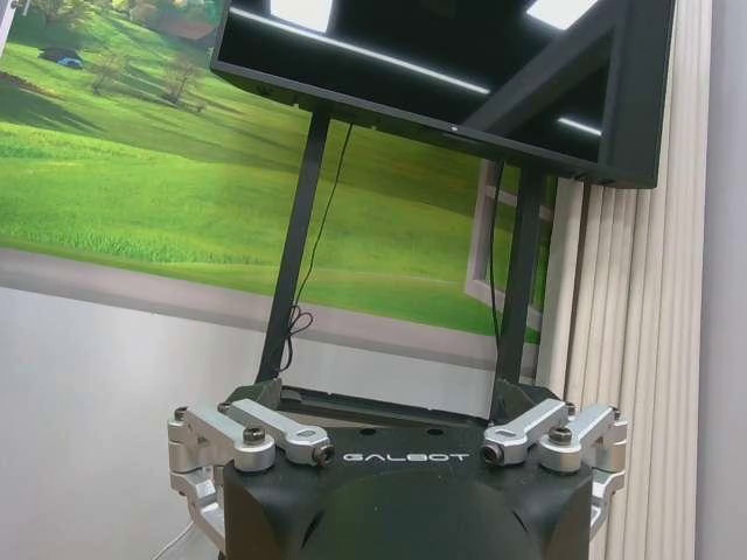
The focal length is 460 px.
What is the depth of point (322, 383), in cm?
106.7
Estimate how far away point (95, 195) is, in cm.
103.4
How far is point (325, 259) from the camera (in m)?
1.10
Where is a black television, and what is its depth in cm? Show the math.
Location: (551, 86)
Edges: (258, 93), (664, 93)
Apparent size = 664 - 258 = 406 px
True size ≈ 89.2 cm
Depth = focal length * true size / apparent size = 460 * 89.2 / 406 = 101.1 cm
